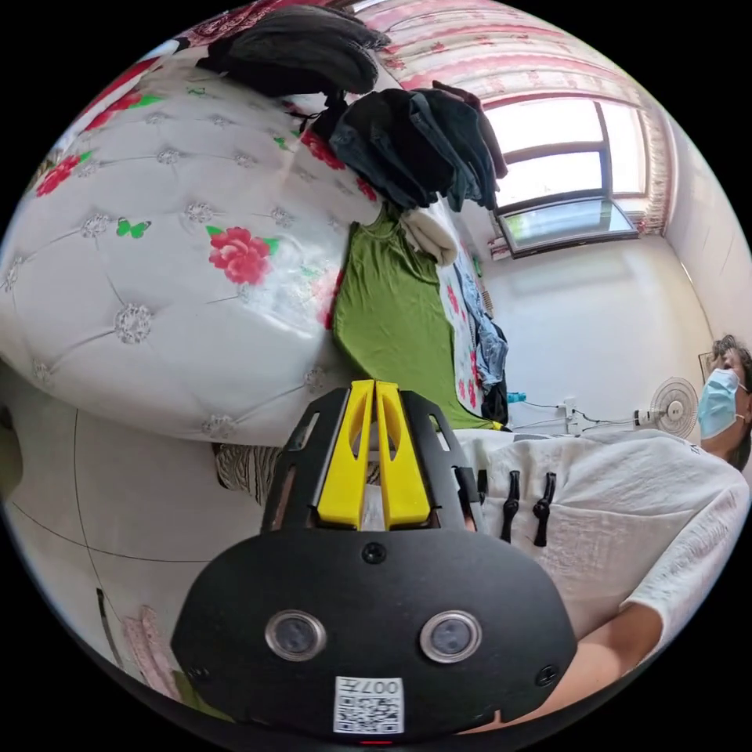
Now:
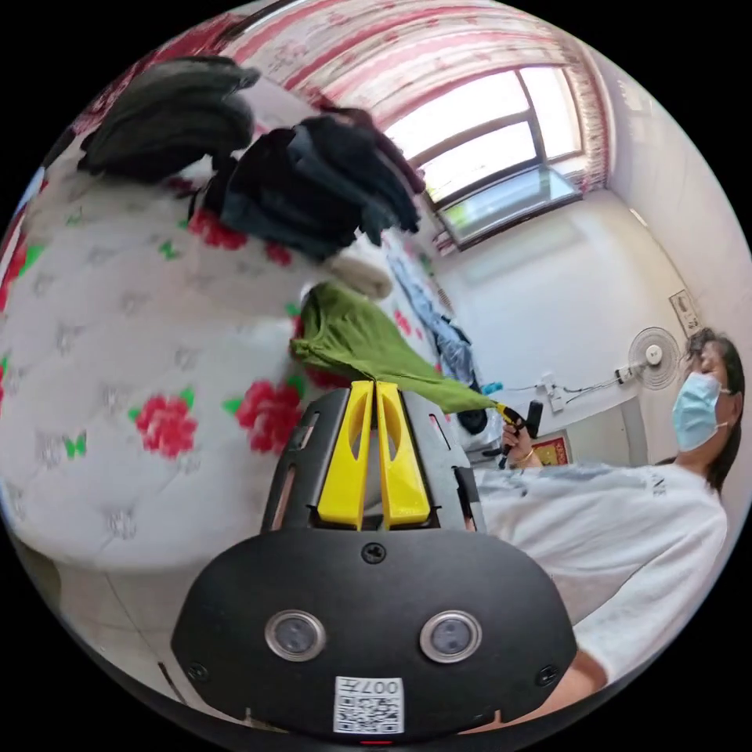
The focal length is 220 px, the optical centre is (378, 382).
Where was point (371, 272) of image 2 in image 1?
[440, 234]
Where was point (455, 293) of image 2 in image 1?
[498, 299]
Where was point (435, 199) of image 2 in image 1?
[499, 203]
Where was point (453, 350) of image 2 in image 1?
[491, 343]
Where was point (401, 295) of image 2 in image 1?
[454, 277]
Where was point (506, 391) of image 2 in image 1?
[527, 404]
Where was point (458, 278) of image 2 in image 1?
[505, 285]
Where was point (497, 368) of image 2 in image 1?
[524, 379]
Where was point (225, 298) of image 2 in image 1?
[323, 195]
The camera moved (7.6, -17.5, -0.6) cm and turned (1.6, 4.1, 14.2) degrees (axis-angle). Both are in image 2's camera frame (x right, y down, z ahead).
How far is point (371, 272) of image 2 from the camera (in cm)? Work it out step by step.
Match in image 1: (440, 234)
Lens distortion: too large to triangulate
Estimated depth: about 75.1 cm
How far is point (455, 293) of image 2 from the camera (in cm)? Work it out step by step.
Match in image 1: (498, 299)
Lens distortion: too large to triangulate
Estimated depth: about 240.3 cm
